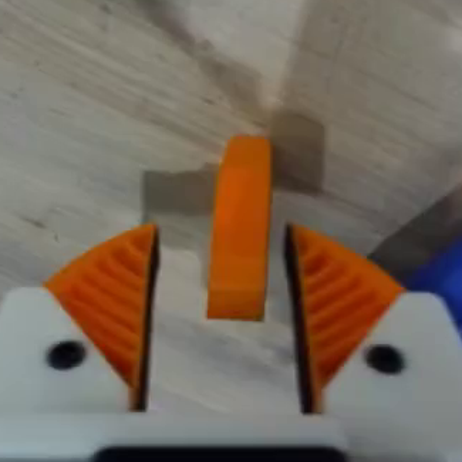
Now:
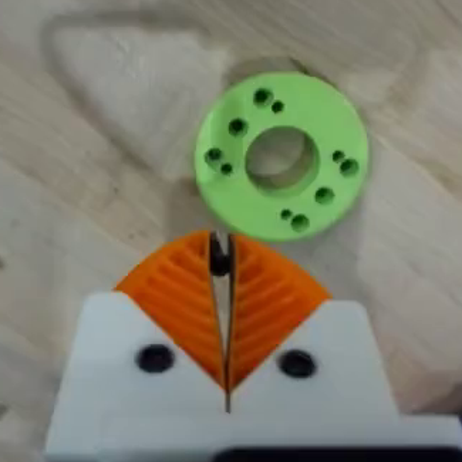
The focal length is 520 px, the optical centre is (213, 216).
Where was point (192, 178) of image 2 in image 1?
out of view
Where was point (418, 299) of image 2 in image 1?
[389, 33]
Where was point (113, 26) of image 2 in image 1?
out of view
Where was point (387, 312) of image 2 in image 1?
[348, 65]
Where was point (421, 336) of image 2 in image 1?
[409, 92]
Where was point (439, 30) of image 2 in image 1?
out of view
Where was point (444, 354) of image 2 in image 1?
[452, 114]
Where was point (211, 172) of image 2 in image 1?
out of view
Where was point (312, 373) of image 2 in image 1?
on the gripper
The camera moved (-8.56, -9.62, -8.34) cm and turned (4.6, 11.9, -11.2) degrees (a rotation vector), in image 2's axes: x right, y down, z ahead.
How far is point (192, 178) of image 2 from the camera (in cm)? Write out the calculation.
In image 1: out of view, so can't triangulate
Depth by eye ≈ 28.5 cm
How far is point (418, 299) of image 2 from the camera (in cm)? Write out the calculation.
In image 1: (389, 33)
Lens distortion: small
Without the rotation = (389, 33) rotated by (-4.6, -11.9, 11.2) degrees = (299, 111)
Disparity in y = 111 − 299 = -188 px
Pixels from centre = 111 − 216 = -105 px
Depth = (focal length × move down − pixels from centre × move ahead) / disparity = (520 × (-9.62) − (-105) × (-8.34)) / (-188) = (-5002.4 − 875.7) / (-188) = -5878.1 / (-188) = 31.3 cm
